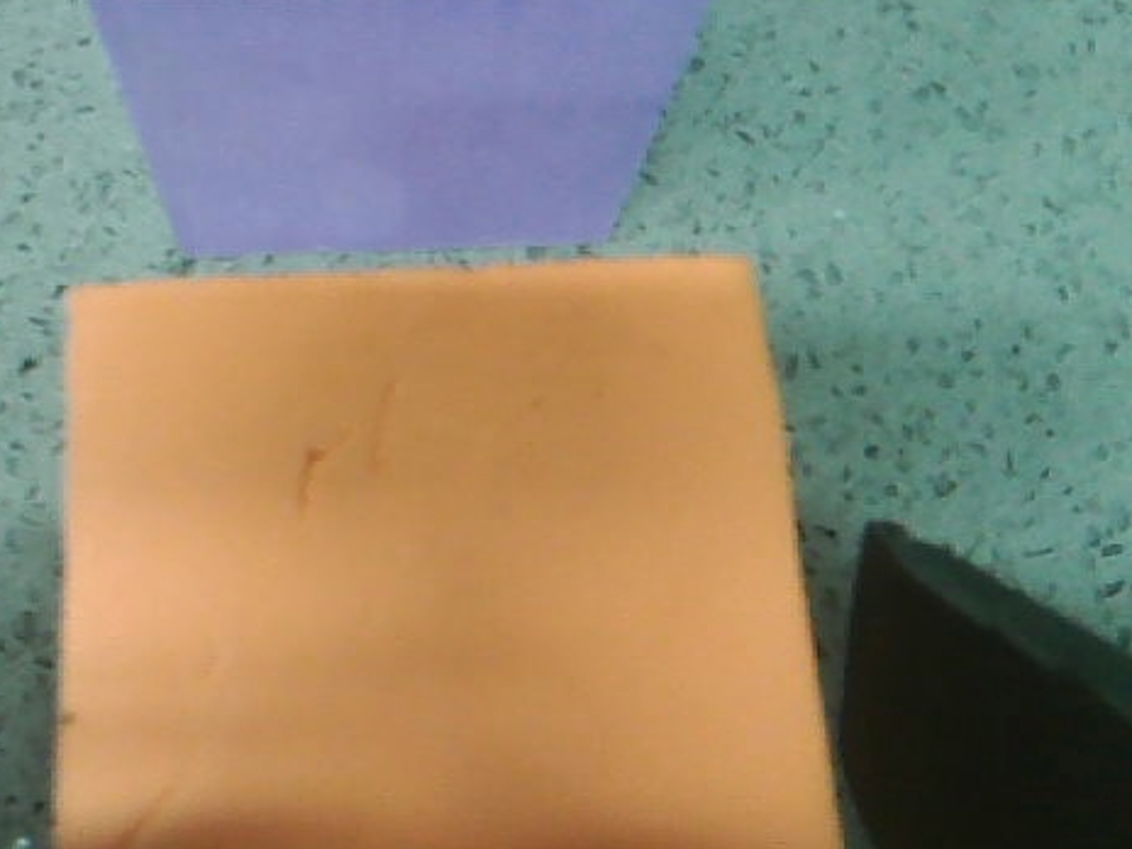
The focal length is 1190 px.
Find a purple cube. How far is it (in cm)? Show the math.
Position in the image: (391, 30)
Opposite edges: (103, 36), (694, 36)
Size in pixels = 694 − 103 = 591 px
Actual size ≈ 5.9 cm
Depth = focal length × actual size ÷ size in pixels = 1190 × 5.9 ÷ 591 = 11.9 cm
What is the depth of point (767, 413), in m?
0.099
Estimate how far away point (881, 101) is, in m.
0.177
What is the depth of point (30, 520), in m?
0.155
